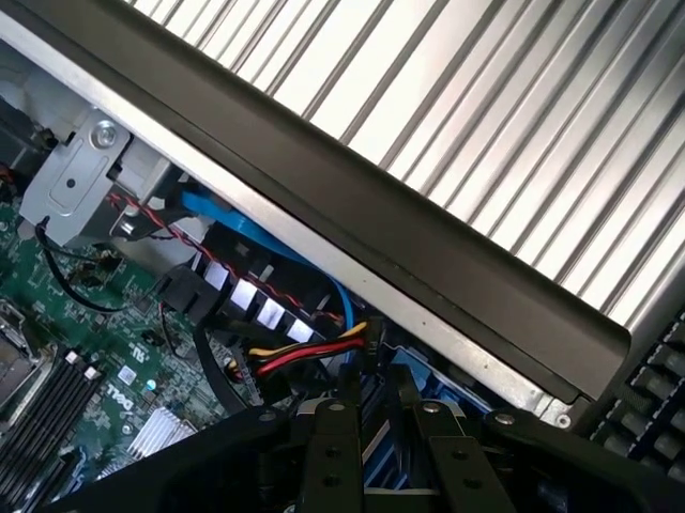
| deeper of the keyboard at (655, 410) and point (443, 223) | the keyboard at (655, 410) |
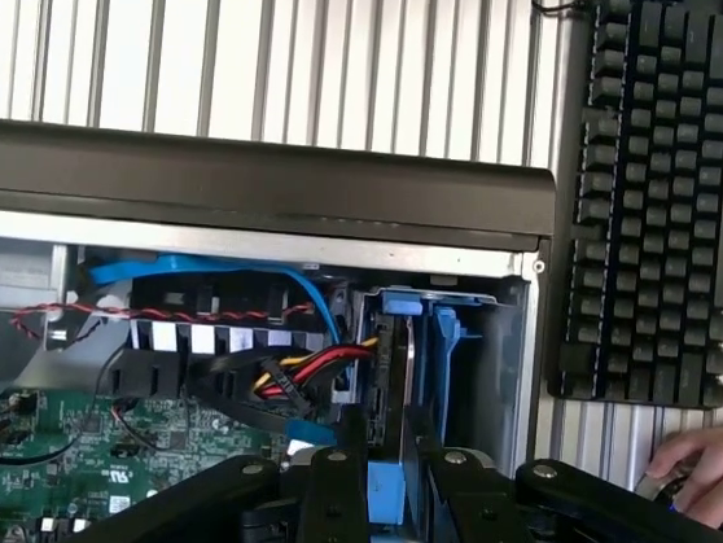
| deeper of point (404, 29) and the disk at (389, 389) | point (404, 29) |
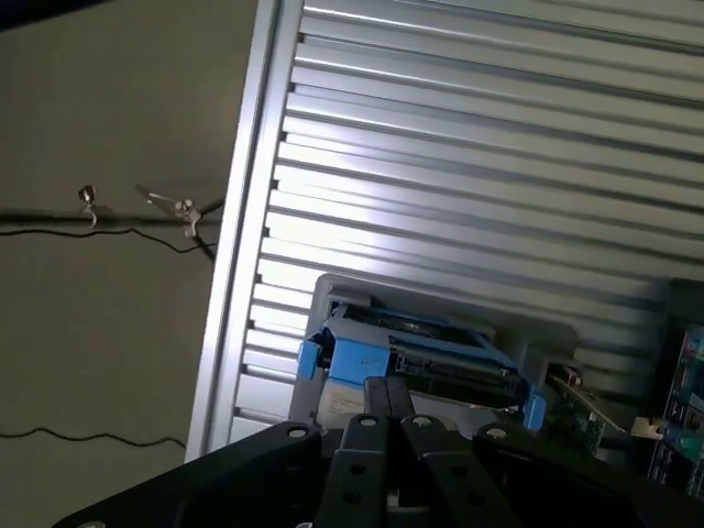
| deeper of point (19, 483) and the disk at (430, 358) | point (19, 483) |
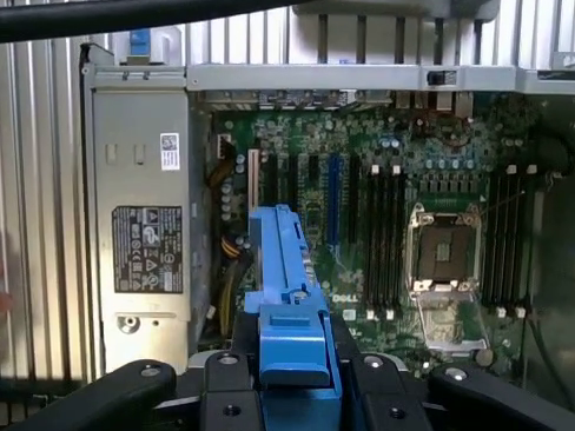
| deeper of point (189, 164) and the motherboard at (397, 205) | the motherboard at (397, 205) |
